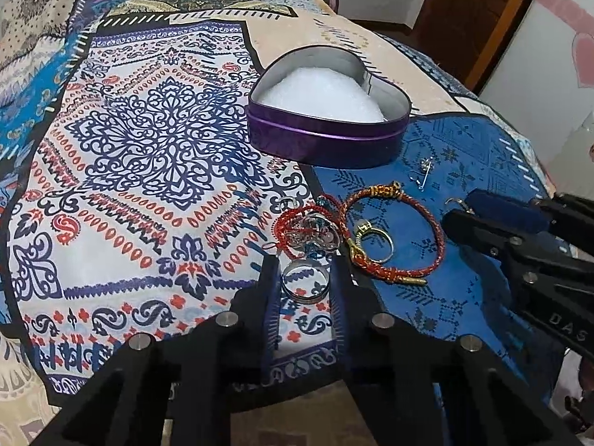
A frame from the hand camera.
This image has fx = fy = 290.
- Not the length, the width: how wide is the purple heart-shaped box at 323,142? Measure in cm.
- Roughly 9.5 centimeters.
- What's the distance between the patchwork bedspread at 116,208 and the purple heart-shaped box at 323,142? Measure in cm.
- It comes to 11.2 centimeters.
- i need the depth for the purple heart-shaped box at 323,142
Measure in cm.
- 16.0 centimeters from the camera.
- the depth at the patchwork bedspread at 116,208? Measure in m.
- Maybe 0.106 meters.
